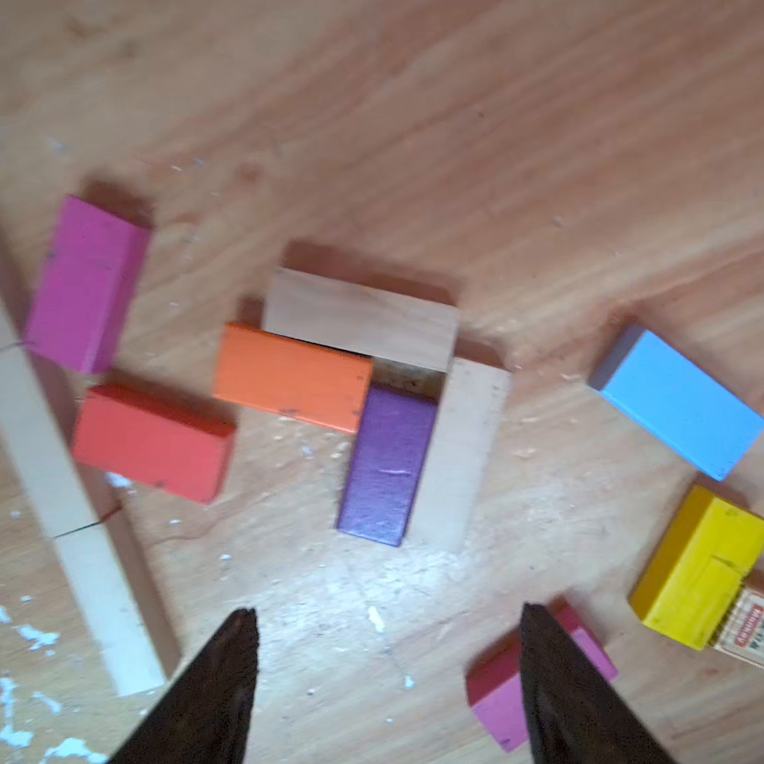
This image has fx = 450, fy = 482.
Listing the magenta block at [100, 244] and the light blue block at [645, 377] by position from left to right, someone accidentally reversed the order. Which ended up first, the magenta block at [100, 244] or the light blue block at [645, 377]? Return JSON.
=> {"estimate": "the light blue block"}
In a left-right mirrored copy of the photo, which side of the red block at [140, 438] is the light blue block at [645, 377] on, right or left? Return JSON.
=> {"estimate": "left"}
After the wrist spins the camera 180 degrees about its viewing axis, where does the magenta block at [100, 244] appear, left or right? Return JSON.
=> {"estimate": "right"}
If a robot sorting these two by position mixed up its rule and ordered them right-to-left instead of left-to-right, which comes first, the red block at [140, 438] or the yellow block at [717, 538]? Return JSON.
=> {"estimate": "the yellow block"}
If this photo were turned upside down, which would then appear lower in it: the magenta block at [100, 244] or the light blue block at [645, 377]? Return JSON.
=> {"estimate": "the magenta block"}
